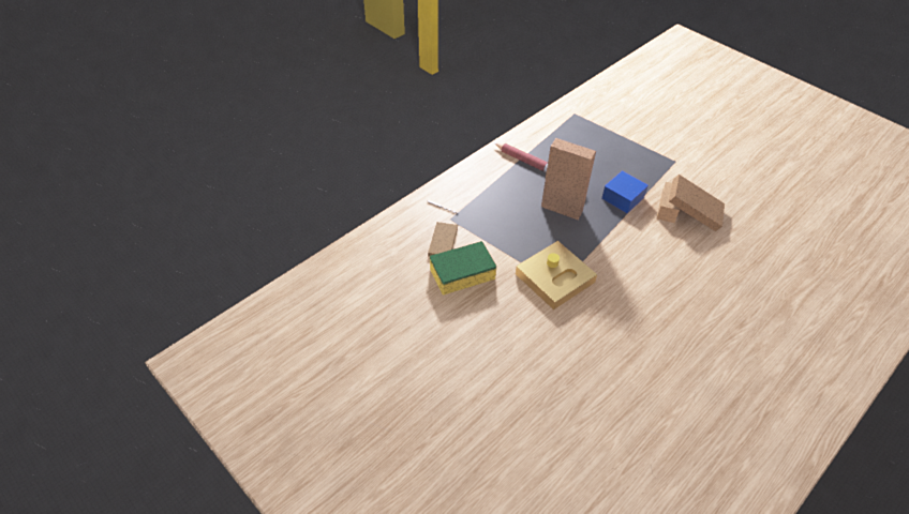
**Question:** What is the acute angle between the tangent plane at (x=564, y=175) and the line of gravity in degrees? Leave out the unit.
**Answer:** 0

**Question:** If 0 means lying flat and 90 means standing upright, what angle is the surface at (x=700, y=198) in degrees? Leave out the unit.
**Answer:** 25

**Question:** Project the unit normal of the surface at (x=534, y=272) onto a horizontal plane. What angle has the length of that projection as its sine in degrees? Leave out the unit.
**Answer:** 1

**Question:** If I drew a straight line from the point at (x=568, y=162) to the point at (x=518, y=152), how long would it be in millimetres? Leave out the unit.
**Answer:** 191

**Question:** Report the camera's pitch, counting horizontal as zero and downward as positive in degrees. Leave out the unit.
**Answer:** 49

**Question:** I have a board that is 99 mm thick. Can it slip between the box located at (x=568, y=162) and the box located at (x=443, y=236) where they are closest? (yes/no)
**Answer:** yes

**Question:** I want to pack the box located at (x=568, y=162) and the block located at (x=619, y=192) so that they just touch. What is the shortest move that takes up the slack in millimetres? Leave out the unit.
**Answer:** 52

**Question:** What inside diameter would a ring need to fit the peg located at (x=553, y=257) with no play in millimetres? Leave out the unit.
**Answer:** 19

